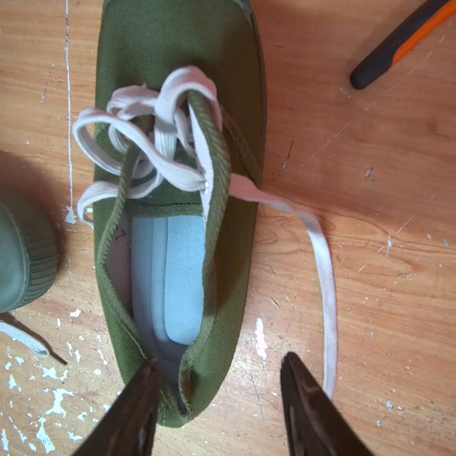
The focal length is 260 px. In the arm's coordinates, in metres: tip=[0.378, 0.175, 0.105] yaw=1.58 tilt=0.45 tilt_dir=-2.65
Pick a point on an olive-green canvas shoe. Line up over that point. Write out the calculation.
Olive-green canvas shoe: at (178, 116)
Where the gripper would land: (244, 311)
Offset right in the picture ≈ -0.018 m
Offset up in the picture ≈ 0.086 m
Picture right, in the arm's axes = (cos(yaw), sin(yaw)) = (cos(1.58), sin(1.58)) = (-0.009, 1.000)
Picture up, in the arm's axes = (-sin(yaw), cos(yaw)) = (-1.000, -0.009)
Move = offset right × picture right + offset up × picture up = -0.018 × (-0.009, 1.000) + 0.086 × (-1.000, -0.009) = (-0.086, -0.019) m
New position = tip + move = (0.378, 0.175) + (-0.086, -0.019) = (0.292, 0.156) m
Length of the move = √((-0.086)² + (-0.019)²) = 0.088 m
Lined up to begin with (within 0.02 m)? 0.088 ≥ 0.02, so no
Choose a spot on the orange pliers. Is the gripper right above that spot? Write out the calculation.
Orange pliers: at (424, 21)
Where the gripper would land: (244, 311)
Offset right in the picture ≈ 0.090 m
Offset up in the picture ≈ 0.147 m
Picture right, in the arm's axes = (cos(yaw), sin(yaw)) = (cos(1.58), sin(1.58)) = (-0.009, 1.000)
Picture up, in the arm's axes = (-sin(yaw), cos(yaw)) = (-1.000, -0.009)
Move = offset right × picture right + offset up × picture up = 0.090 × (-0.009, 1.000) + 0.147 × (-1.000, -0.009) = (-0.148, 0.089) m
New position = tip + move = (0.378, 0.175) + (-0.148, 0.089) = (0.230, 0.264) m
Length of the move = √((-0.148)² + 0.089²) = 0.173 m
Lined up (within 0.02 m)? 0.173 ≥ 0.02, so no
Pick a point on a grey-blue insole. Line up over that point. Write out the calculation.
Grey-blue insole: at (168, 239)
Where the gripper would land: (244, 311)
Offset right in the picture ≈ -0.053 m
Offset up in the picture ≈ 0.034 m
Picture right, in the arm's axes = (cos(yaw), sin(yaw)) = (cos(1.58), sin(1.58)) = (-0.009, 1.000)
Picture up, in the arm's axes = (-sin(yaw), cos(yaw)) = (-1.000, -0.009)
Move = offset right × picture right + offset up × picture up = -0.053 × (-0.009, 1.000) + 0.034 × (-1.000, -0.009) = (-0.034, -0.053) m
New position = tip + move = (0.378, 0.175) + (-0.034, -0.053) = (0.344, 0.122) m
Length of the move = √((-0.034)² + (-0.053)²) = 0.063 m
Lined up to begin with (within 0.02 m)? 0.063 ≥ 0.02, so no
